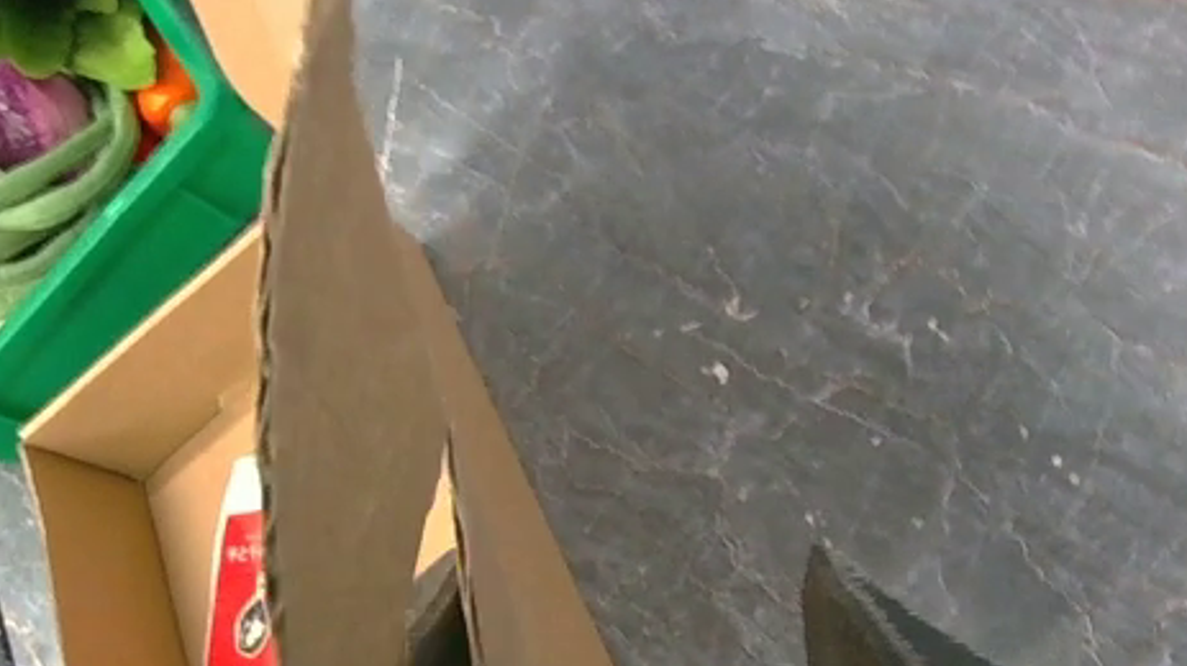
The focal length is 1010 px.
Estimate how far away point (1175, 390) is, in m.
0.289
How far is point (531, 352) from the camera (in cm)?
39.6
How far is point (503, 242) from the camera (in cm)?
42.0
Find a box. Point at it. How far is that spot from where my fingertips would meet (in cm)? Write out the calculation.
Where the fingertips would meet: pixel (641, 572), depth ≈ 14.9 cm
Box: pixel (311, 352), depth ≈ 7.9 cm
Forward = object depth − fingertip depth = 7.9 − 14.9 = -7.0 cm
Right of the fingertips ≈ -2.5 cm
Down from the fingertips ≈ -2.6 cm
Straight-line distance = √(forward² + right² + down²) = √((-7.0)² + (-2.5)² + (-2.6)²) = 7.9 cm
